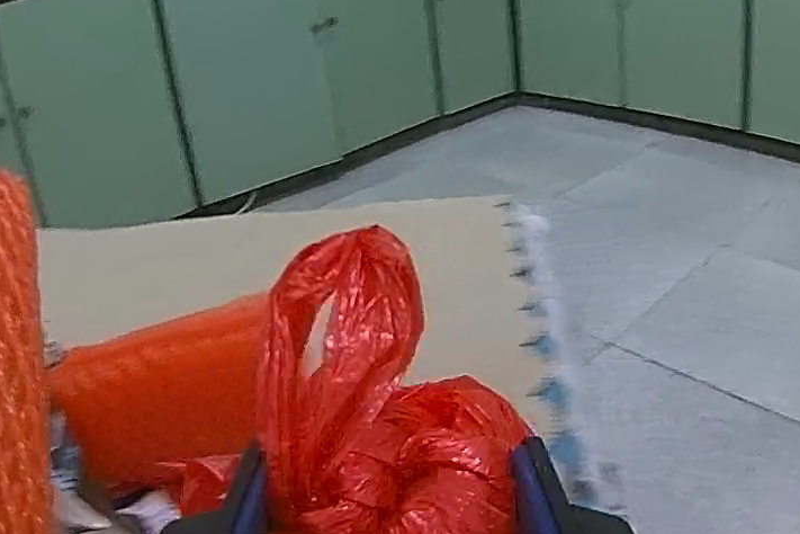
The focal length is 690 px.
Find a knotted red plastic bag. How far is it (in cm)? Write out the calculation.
Position in the image: (389, 484)
Edge pixels: (265, 453), (507, 464)
Apparent size = √((507 - 265)² + (464 - 453)²) = 242 px
Physical size ≈ 4.1 cm
Depth = focal length × physical size / apparent size = 690 × 4.1 / 242 = 11.7 cm
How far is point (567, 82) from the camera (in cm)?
243.6
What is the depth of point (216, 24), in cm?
172.4
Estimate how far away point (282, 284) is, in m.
0.122
